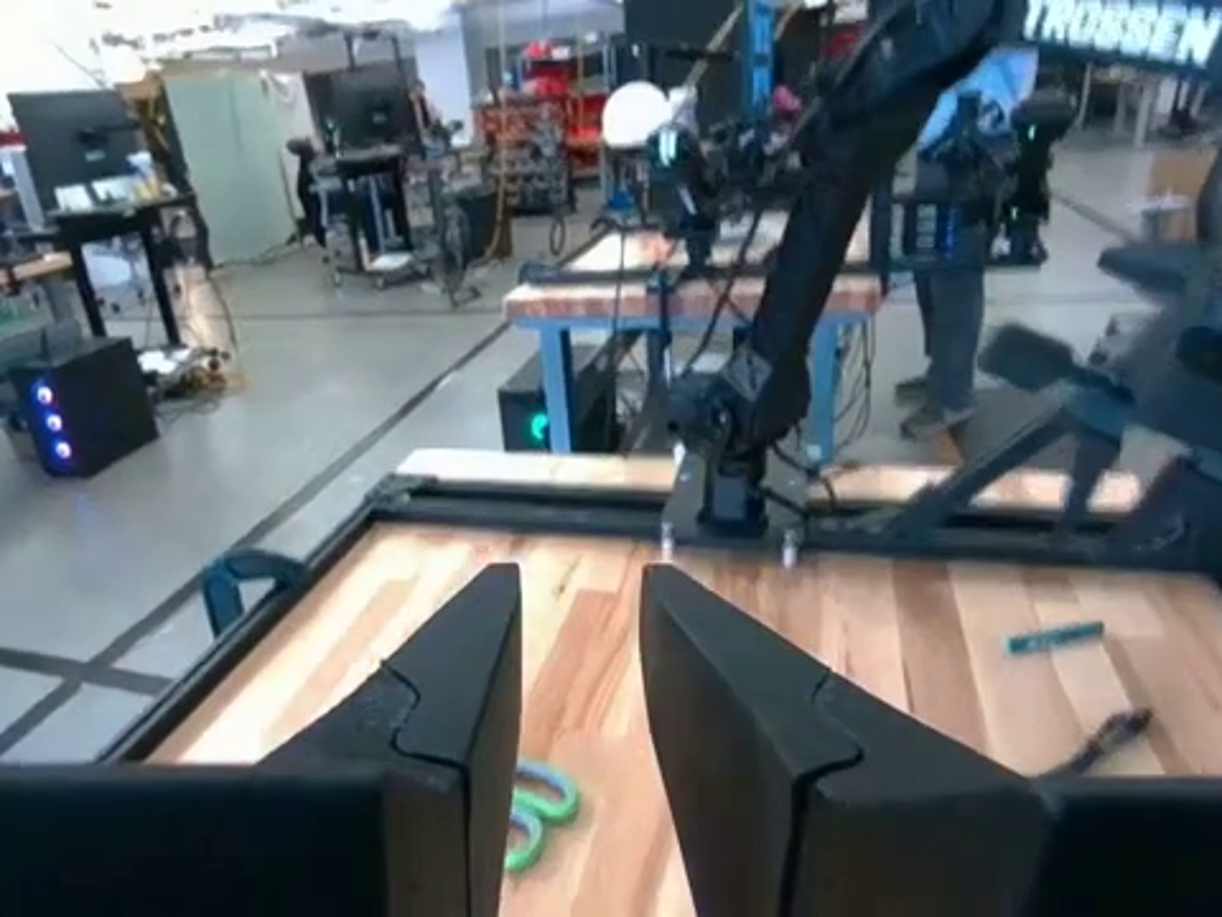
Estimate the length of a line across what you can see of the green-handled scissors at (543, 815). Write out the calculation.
Physical size ≈ 6.1 cm
Endpoints: (537, 863), (550, 767)
Apparent size = √((550 - 537)² + (863 - 767)²) = 97 px
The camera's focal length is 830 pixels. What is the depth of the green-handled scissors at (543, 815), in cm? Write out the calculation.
Depth = focal length × physical size / apparent size = 830 × 6.1 / 97 = 52.2 cm
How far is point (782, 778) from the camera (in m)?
0.063
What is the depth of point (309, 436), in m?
4.020
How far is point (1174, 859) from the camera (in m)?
0.035
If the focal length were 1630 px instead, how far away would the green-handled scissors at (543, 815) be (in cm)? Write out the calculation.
Depth = focal length × physical size / apparent size = 1630 × 6.1 / 97 = 102.5 cm
